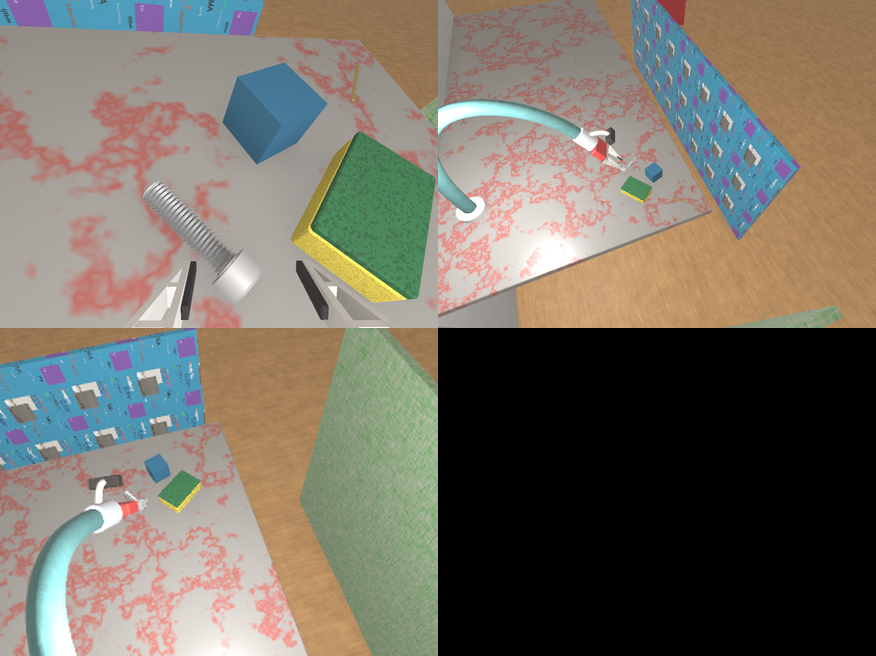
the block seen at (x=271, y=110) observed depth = 0.156 meters.
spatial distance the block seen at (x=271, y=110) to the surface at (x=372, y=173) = 0.080 meters.
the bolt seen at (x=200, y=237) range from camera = 0.133 meters.
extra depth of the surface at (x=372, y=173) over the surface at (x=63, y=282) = 0.040 meters.
